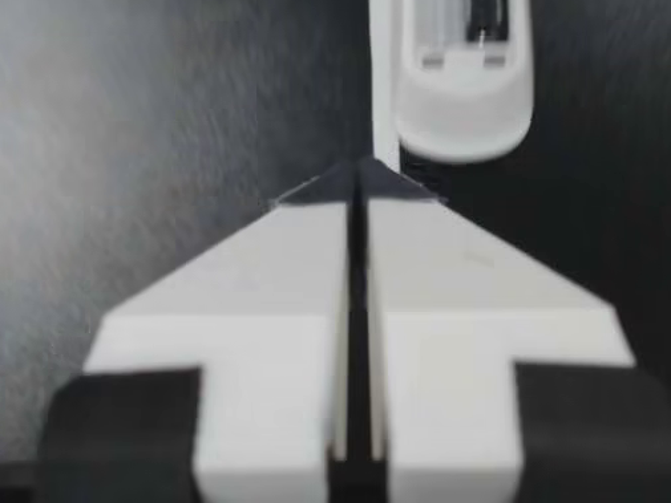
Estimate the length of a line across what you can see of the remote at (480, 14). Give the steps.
Real span ≈ 4.1 cm
Edge pixels: (401, 14), (529, 14)
Span in the image = 529 − 401 = 128 px
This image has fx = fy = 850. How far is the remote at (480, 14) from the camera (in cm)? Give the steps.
Distance from the camera = focal length × real span ÷ span in the image = 850 × 4.1 ÷ 128 = 27.2 cm
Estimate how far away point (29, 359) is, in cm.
29.5
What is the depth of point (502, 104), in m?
0.275
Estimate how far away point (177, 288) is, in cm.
7.5
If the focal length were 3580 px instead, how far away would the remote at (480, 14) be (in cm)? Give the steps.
Distance from the camera = focal length × real span ÷ span in the image = 3580 × 4.1 ÷ 128 = 114.7 cm
